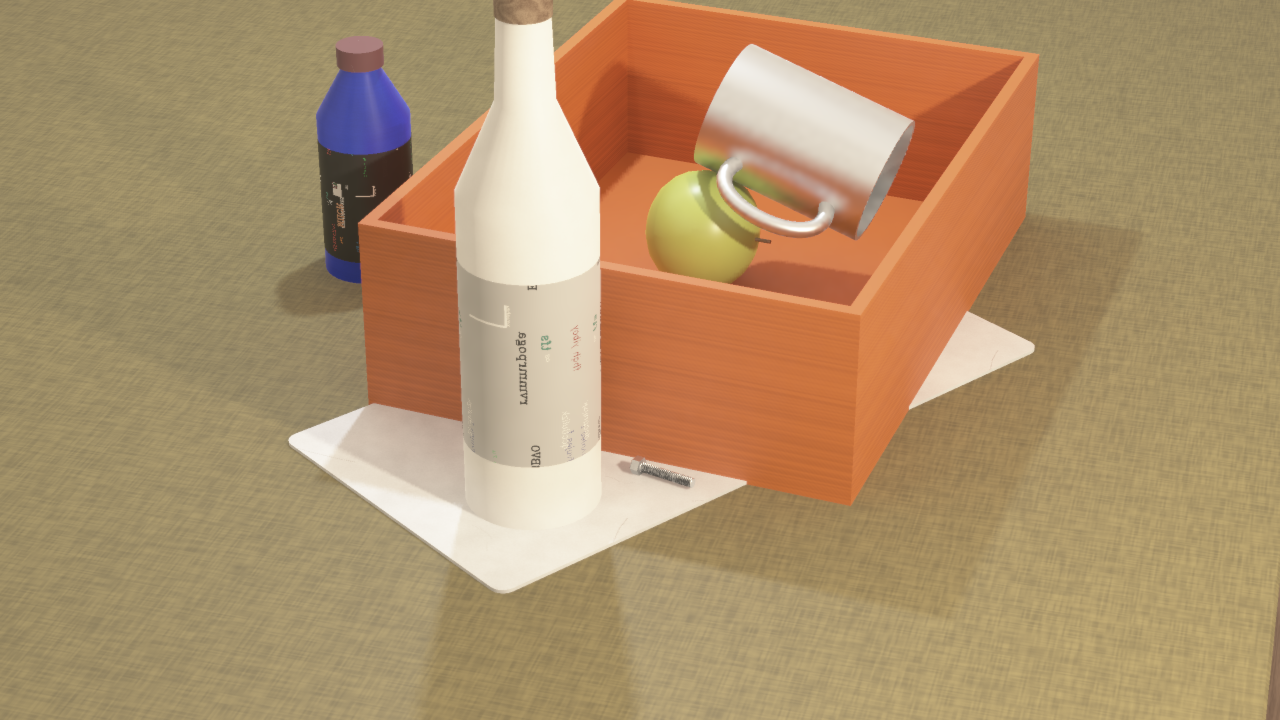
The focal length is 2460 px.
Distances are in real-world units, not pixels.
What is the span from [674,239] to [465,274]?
0.938ft

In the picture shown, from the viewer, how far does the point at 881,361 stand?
1.377 metres

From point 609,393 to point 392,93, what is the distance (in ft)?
0.949

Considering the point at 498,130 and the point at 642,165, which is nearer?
the point at 498,130

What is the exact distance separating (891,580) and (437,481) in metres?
0.265

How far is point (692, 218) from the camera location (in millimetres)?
1545

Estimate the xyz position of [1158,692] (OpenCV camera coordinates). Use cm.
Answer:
(25.7, 16.5, 122.1)

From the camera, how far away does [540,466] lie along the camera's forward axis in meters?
1.325

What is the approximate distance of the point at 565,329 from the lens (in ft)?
4.235

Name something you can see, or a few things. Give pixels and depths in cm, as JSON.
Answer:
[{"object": "bottle", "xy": [529, 294], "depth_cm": 127.4}, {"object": "bolt", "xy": [659, 472], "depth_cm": 138.6}]

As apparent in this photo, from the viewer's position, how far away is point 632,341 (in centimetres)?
137.5

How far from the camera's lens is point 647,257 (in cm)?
163.4

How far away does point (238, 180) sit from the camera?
1.745 meters

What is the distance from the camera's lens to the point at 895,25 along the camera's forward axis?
201.2 centimetres

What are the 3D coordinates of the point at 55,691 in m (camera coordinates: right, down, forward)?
(-0.289, 0.164, 1.219)

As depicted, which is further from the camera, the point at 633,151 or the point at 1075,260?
the point at 633,151

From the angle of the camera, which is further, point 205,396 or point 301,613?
point 205,396

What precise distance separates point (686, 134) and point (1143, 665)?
2.113 ft
